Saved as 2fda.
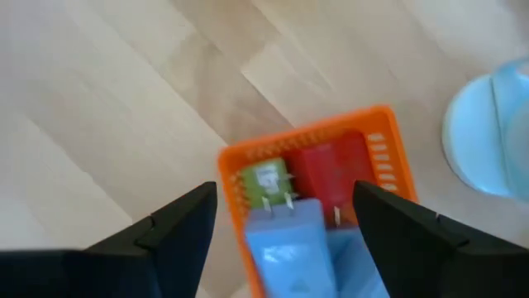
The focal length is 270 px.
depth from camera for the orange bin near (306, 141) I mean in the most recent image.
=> 17.9 centimetres
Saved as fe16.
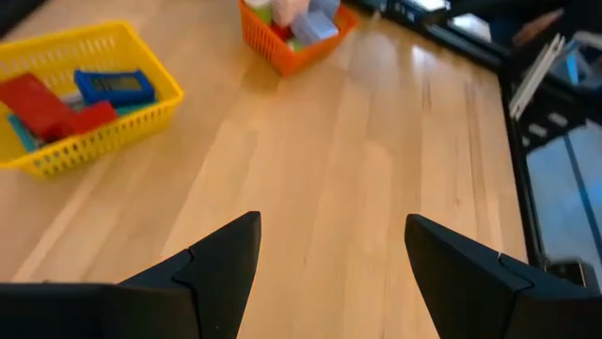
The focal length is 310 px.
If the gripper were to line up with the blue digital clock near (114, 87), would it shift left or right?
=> left
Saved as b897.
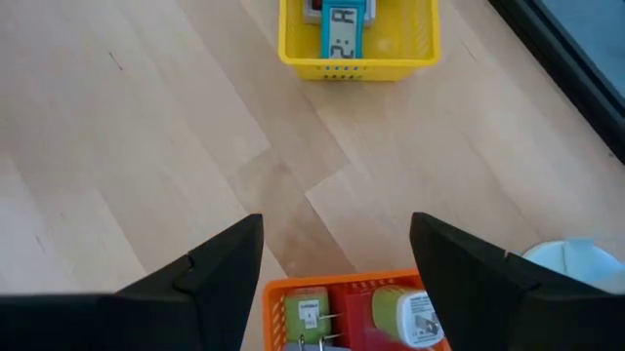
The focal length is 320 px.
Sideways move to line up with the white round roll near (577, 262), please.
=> 19.3 centimetres right
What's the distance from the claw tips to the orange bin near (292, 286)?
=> 10.3 centimetres
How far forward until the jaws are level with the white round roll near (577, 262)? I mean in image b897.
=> 10.6 centimetres
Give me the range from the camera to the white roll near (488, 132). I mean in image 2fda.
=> 21.7 centimetres
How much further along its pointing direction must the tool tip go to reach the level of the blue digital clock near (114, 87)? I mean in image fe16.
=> 21.1 centimetres
